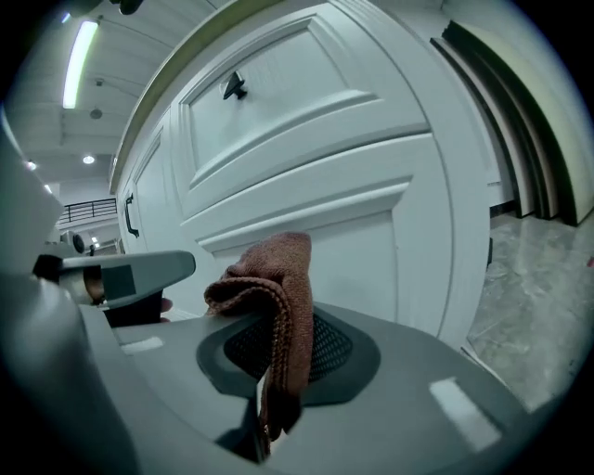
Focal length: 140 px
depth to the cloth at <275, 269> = 0.087 metres
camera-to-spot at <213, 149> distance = 0.138 metres
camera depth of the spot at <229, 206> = 0.131 metres
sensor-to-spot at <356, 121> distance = 0.086 metres
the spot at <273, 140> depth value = 0.109 metres
